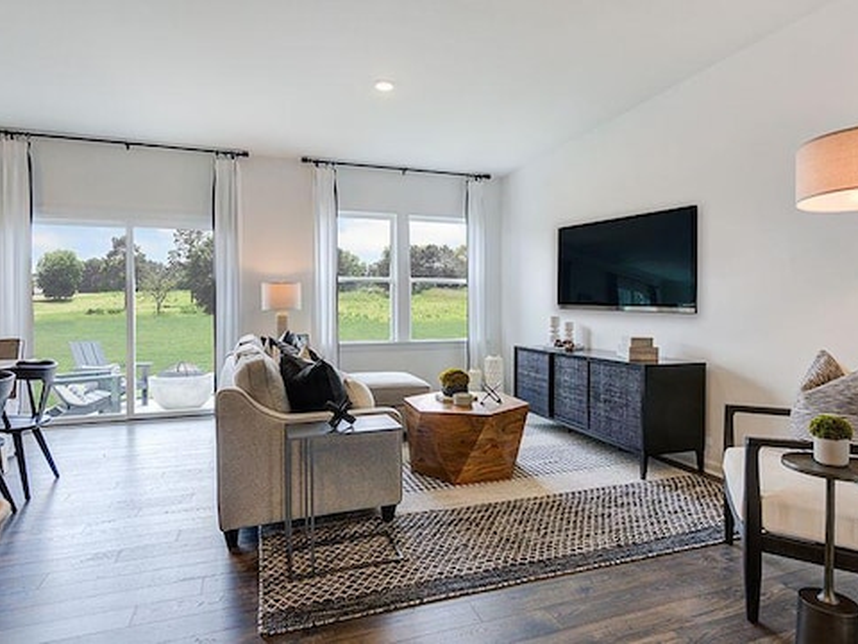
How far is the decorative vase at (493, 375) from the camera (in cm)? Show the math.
Edges: (493, 355), (493, 390)
Physical size ~ 27.0 cm
Size in pixels = 390 - 355 = 35 px
Focal length ~ 560 px
Depth = focal length * physical size / size in pixels = 560 * 27.0 / 35 = 432.0 cm
